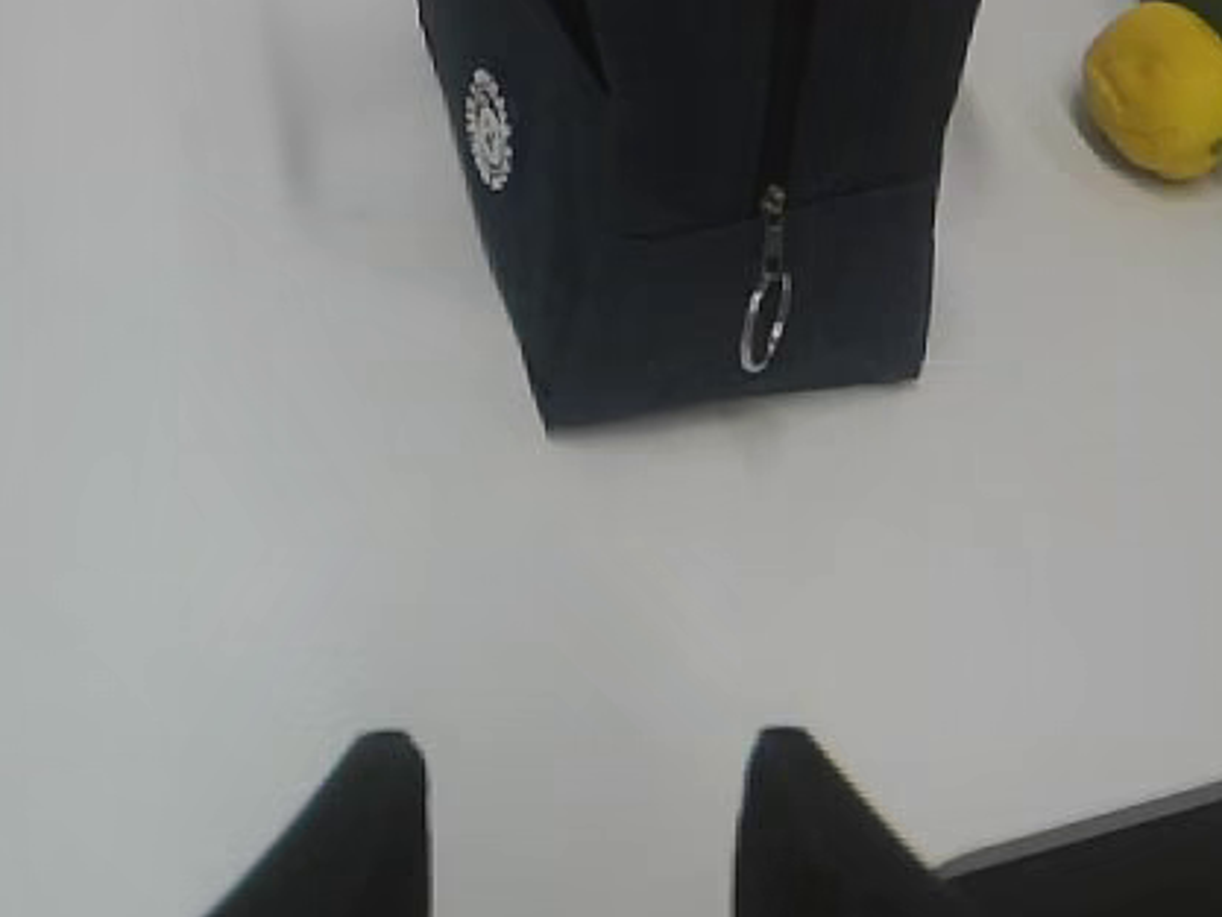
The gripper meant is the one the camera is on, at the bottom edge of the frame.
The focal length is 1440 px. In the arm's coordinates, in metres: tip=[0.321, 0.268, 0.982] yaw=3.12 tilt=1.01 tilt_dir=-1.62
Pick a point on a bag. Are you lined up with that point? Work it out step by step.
Bag: at (701, 89)
Where the gripper would land, going straight down: below the image
Gap right in the image ~ 0.033 m
Gap up in the image ~ 0.219 m
Image right, in the arm's axes = (cos(yaw), sin(yaw)) = (cos(3.12), sin(3.12)) = (-1.000, 0.022)
Image up, in the arm's axes = (-sin(yaw), cos(yaw)) = (-0.022, -1.000)
Move = gap right * image right + gap up * image up = 0.033 * (-1.000, 0.022) + 0.219 * (-0.022, -1.000) = (-0.038, -0.218) m
Target = tip + move = (0.321, 0.268) + (-0.038, -0.218) = (0.283, 0.050) m
Distance to move = sqrt((-0.038)**2 + (-0.218)**2) = 0.221 m
Lined up (within 0.02 m)? 0.221 >= 0.02, so no
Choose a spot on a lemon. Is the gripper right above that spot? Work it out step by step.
Lemon: at (1167, 86)
Where the gripper would land, going straight down: below the image
Gap right in the image ~ 0.202 m
Gap up in the image ~ 0.336 m
Image right, in the arm's axes = (cos(yaw), sin(yaw)) = (cos(3.12), sin(3.12)) = (-1.000, 0.022)
Image up, in the arm's axes = (-sin(yaw), cos(yaw)) = (-0.022, -1.000)
Move = gap right * image right + gap up * image up = 0.202 * (-1.000, 0.022) + 0.336 * (-0.022, -1.000) = (-0.209, -0.332) m
Target = tip + move = (0.321, 0.268) + (-0.209, -0.332) = (0.112, -0.064) m
Distance to move = sqrt((-0.209)**2 + (-0.332)**2) = 0.392 m
Lined up (within 0.02 m)? 0.392 >= 0.02, so no
